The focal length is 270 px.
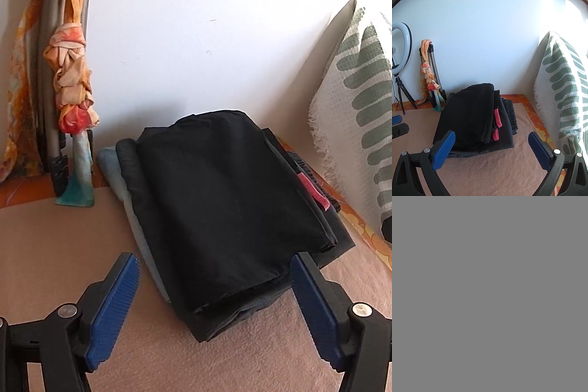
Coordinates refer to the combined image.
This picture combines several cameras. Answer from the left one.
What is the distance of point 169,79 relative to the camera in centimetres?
39.0

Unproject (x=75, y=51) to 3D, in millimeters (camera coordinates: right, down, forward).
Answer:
(-120, -138, 219)

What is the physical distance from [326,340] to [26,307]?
10.92 inches

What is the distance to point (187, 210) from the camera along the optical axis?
10.41 inches

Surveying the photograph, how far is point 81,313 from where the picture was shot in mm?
75

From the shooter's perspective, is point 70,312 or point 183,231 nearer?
point 70,312

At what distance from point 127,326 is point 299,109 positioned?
58.3 cm

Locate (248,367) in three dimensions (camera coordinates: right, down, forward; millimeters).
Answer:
(50, 176, 234)

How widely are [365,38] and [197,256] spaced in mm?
556

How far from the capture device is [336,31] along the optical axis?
1.512 feet

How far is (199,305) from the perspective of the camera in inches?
8.50

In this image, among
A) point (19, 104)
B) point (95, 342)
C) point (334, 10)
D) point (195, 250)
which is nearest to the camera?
point (95, 342)

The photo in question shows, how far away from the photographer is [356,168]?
0.50 meters

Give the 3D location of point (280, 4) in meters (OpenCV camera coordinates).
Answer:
(0.140, -0.330, 0.366)

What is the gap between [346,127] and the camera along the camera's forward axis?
1.615ft

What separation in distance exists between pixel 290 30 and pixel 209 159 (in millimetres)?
322

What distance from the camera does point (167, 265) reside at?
0.844ft

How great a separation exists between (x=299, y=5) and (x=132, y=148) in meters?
0.39

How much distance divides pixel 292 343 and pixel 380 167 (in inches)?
16.46

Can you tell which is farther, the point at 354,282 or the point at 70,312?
the point at 354,282

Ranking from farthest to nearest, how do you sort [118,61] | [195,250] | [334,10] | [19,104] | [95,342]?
[334,10], [118,61], [19,104], [195,250], [95,342]

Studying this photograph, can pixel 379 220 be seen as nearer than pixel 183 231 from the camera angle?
No

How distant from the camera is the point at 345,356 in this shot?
5.8cm
